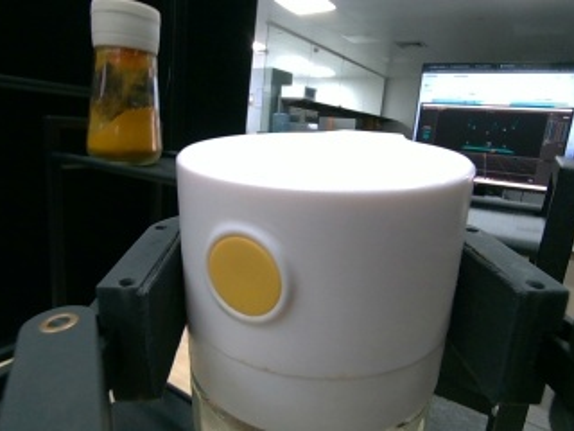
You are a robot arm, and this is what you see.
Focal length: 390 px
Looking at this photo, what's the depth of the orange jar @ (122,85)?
290 mm
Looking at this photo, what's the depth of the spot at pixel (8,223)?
1019 mm
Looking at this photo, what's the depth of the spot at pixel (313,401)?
66 mm
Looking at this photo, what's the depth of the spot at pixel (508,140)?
1577 mm
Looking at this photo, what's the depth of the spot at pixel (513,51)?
5009 mm
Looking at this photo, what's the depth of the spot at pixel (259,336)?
65 mm
